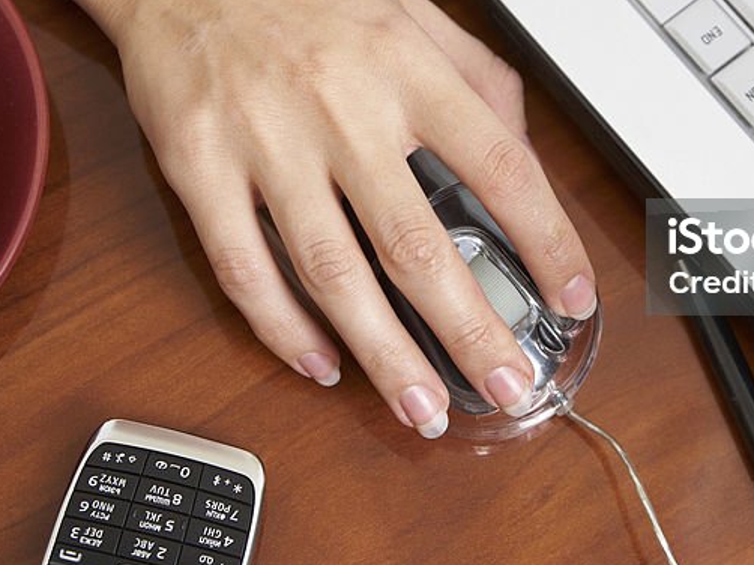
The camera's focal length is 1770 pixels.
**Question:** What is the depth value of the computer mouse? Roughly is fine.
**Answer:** I'd estimate 48 cm.

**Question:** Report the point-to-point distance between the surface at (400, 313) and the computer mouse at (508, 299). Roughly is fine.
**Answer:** About 3 cm, straight-line.

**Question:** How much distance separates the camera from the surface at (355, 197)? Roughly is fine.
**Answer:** Its depth is about 48 cm.

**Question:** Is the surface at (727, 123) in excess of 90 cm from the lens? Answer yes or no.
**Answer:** no

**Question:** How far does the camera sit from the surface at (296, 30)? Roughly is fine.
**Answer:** 50 cm.

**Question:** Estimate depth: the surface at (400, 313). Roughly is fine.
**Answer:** About 49 cm.

